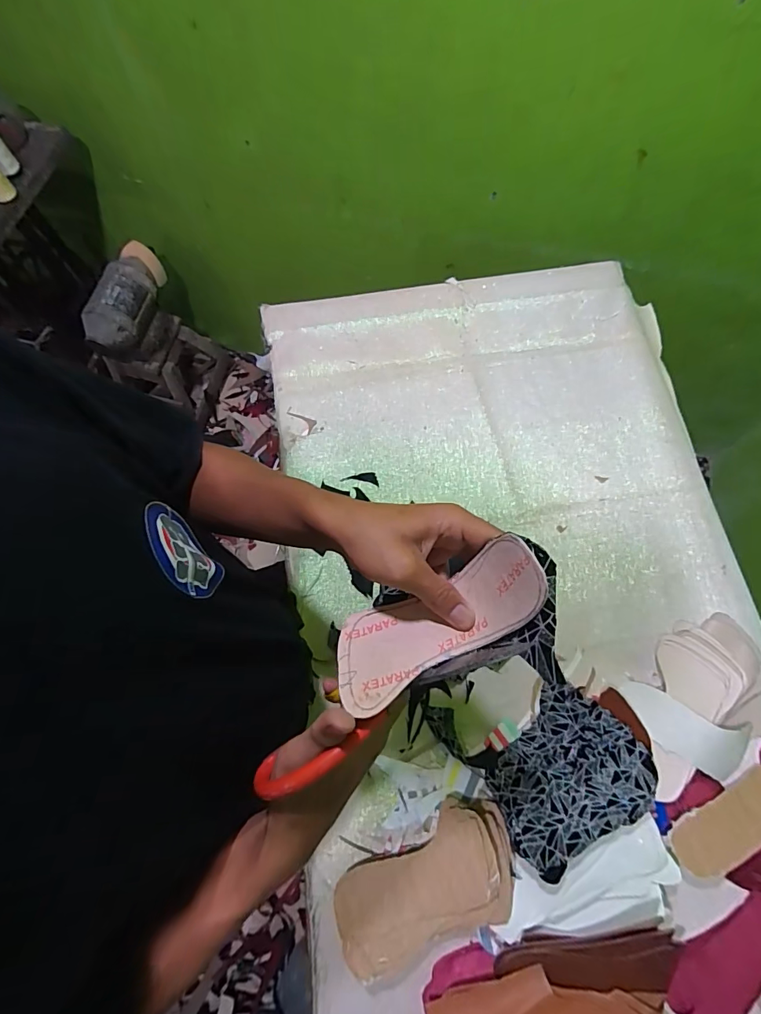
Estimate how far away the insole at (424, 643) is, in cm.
28.4
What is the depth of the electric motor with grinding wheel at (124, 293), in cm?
111.8
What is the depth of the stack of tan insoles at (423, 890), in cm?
46.5
